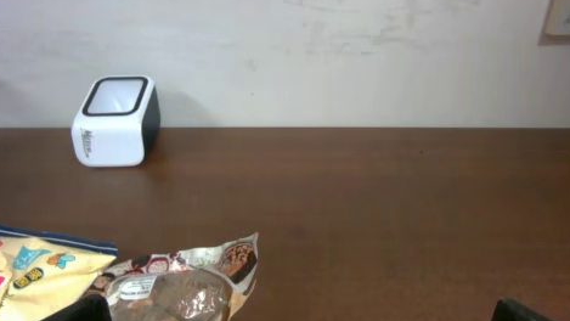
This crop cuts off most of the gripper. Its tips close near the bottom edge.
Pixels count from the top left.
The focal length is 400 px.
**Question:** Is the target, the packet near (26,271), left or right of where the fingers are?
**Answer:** left

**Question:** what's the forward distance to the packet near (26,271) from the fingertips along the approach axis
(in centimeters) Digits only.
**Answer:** 16.4

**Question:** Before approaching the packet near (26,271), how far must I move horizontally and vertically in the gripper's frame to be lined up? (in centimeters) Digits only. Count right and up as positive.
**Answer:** -20.8, -12.0

